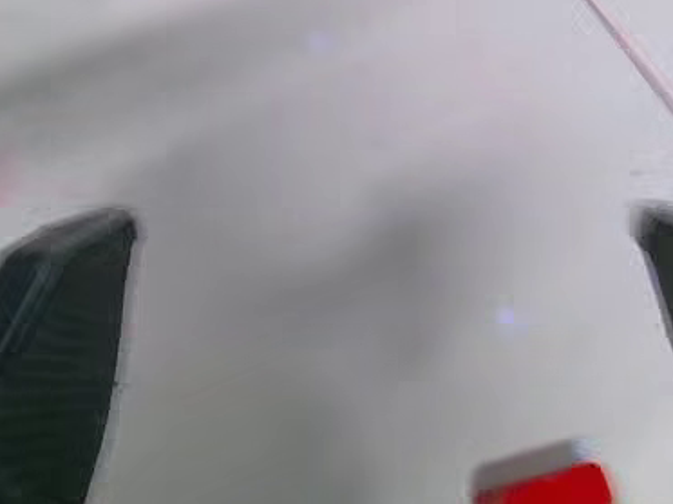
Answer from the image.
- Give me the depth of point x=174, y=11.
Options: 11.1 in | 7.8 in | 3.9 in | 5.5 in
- 7.8 in
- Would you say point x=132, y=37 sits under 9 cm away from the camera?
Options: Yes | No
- No
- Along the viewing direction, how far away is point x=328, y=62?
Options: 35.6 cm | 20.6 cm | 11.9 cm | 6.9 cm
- 20.6 cm
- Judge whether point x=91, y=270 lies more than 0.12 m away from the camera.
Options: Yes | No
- No
